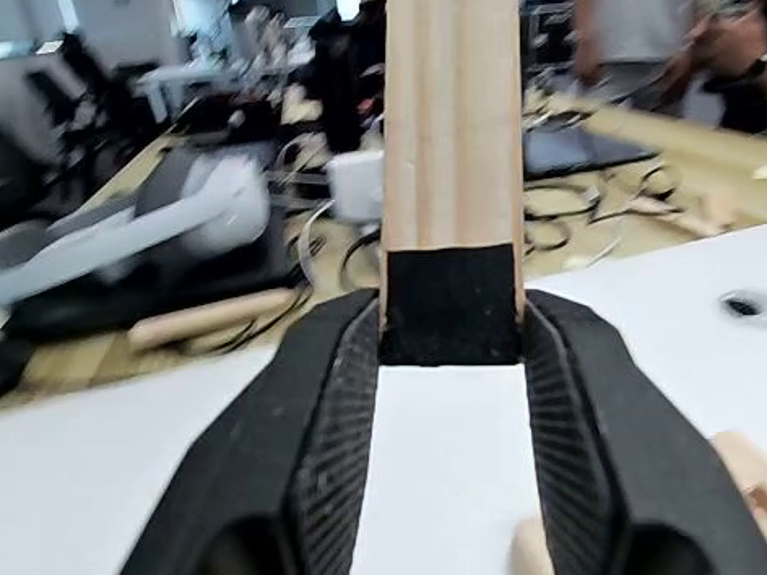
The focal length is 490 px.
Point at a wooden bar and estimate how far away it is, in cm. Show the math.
Position in the image: (452, 82)
Edges: (387, 126), (520, 126)
Span in the image = 520 - 387 = 133 px
Physical span: about 3.0 cm
Distance from the camera = focal length * physical span / span in the image = 490 * 3.0 / 133 = 11.1 cm
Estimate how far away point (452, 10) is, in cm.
11.5
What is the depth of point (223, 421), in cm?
6.2
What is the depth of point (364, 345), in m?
0.085
